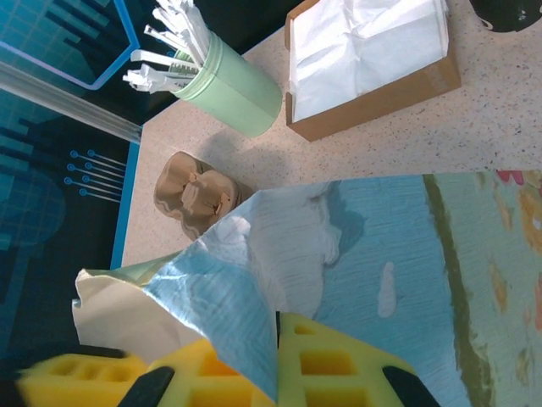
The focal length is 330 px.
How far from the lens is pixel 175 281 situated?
0.225ft

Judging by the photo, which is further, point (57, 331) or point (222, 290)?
point (57, 331)

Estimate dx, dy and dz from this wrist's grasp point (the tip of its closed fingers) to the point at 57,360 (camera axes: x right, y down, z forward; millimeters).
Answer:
(-92, 30, 45)

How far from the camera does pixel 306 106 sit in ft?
1.481

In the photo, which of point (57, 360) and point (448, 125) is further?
point (448, 125)

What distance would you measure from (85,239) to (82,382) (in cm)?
79.0

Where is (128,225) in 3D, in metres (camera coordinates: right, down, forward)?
(-0.357, 0.045, 0.819)

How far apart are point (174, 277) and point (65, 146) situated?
921 millimetres

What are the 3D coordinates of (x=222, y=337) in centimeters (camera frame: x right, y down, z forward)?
(-0.9, 2.4, 6.2)

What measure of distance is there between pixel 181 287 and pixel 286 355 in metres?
0.025

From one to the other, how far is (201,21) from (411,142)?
0.304m

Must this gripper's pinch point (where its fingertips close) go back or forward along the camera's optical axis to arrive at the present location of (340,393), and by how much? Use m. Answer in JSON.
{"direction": "back", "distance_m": 0.036}

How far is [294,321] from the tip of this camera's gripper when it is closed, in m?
0.013

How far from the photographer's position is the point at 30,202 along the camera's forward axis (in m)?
0.741

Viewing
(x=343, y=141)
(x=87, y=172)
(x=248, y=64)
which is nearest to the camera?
(x=343, y=141)

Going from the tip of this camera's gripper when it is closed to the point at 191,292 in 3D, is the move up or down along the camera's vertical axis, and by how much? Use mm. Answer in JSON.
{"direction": "up", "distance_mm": 17}

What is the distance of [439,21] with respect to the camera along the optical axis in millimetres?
360

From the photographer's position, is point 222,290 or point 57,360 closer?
point 222,290

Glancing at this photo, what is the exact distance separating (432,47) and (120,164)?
832 millimetres

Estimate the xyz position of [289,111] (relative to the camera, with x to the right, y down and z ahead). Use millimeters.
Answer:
(24, -134, 465)

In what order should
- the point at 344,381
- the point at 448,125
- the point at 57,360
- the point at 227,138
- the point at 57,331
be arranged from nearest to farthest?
1. the point at 344,381
2. the point at 57,360
3. the point at 448,125
4. the point at 227,138
5. the point at 57,331

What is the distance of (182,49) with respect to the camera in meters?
0.497

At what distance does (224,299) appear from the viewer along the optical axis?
67 millimetres

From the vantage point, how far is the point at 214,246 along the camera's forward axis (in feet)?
0.263

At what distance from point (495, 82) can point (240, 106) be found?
0.332 metres

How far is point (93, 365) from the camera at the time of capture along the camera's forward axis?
13.9 cm

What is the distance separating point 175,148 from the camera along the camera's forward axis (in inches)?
29.94
